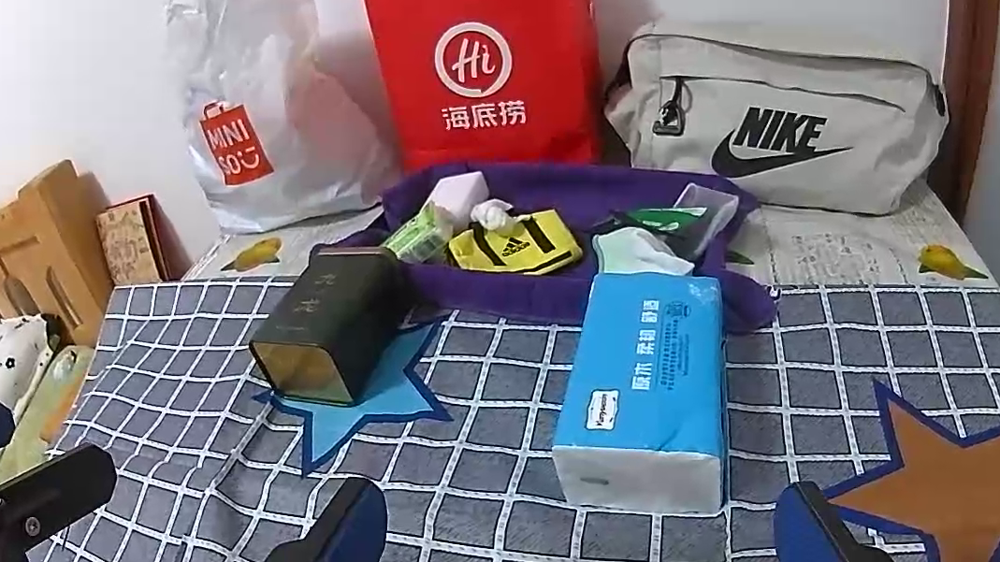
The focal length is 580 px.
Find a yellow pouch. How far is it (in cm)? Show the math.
Position in the image: (514, 249)
Opposite edges: (453, 259), (573, 236)
Span in pixels = sqrt((573 - 453)^2 + (259 - 236)^2) = 122 px
Physical span ≈ 10.6 cm
Depth = focal length * physical span / span in pixels = 580 * 10.6 / 122 = 50.4 cm
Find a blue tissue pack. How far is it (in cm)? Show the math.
Position in the image: (649, 389)
Opposite edges: (566, 391), (723, 391)
Span in pixels = 723 - 566 = 157 px
Physical span ≈ 8.7 cm
Depth = focal length * physical span / span in pixels = 580 * 8.7 / 157 = 32.1 cm
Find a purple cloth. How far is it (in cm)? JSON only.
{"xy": [570, 295], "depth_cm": 43.3}
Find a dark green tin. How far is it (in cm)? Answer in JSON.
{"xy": [326, 324], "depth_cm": 37.8}
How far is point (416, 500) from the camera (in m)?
0.326
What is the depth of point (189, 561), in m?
0.291
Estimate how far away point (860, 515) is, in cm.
28.7
